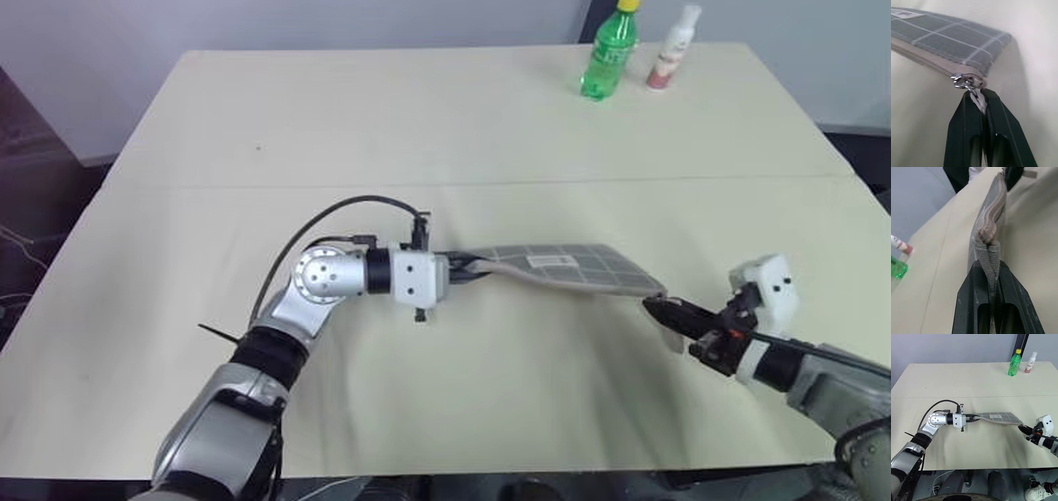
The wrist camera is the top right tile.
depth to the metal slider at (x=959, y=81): 83 mm
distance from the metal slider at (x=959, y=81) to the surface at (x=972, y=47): 43 mm
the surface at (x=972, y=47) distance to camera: 113 mm
